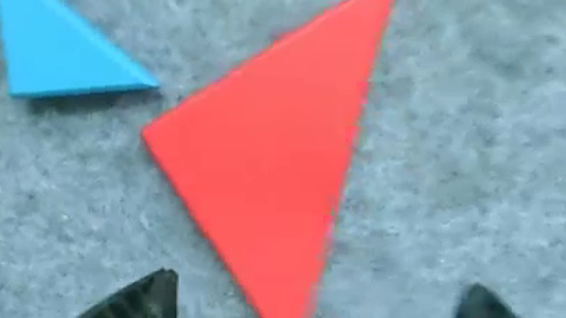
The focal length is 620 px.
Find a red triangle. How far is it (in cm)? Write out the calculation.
Location: (254, 150)
Endpoints: (160, 118), (346, 166)
Size in pixels = √((346 − 160)² + (166 − 118)²) = 192 px
Actual size ≈ 4.5 cm
Depth = focal length × actual size ÷ size in pixels = 620 × 4.5 ÷ 192 = 14.5 cm
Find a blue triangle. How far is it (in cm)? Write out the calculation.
Location: (57, 56)
Endpoints: (10, 89), (74, 13)
Size in pixels = √((74 − 10)² + (89 − 13)²) = 99 px
Actual size ≈ 2.3 cm
Depth = focal length × actual size ÷ size in pixels = 620 × 2.3 ÷ 99 = 14.4 cm
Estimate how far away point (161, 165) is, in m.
0.146
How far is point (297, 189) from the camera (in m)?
0.146
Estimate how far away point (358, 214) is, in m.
0.154
